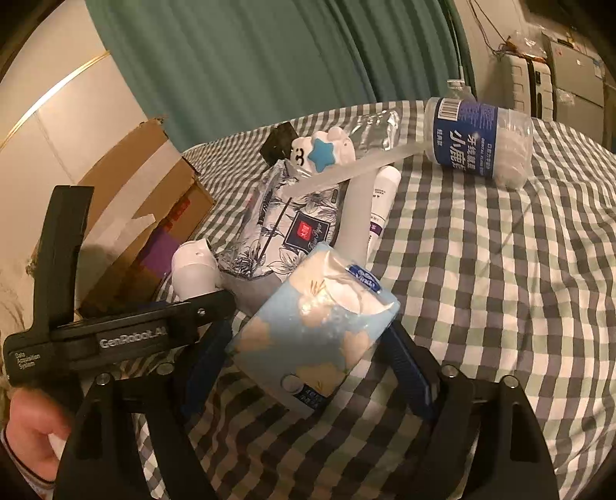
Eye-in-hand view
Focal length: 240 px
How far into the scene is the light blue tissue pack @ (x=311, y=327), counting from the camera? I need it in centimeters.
9.7

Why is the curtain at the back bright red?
The curtain is actually green, not red.

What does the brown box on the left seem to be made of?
Cardboard

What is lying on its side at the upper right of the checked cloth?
A clear plastic container with a blue label

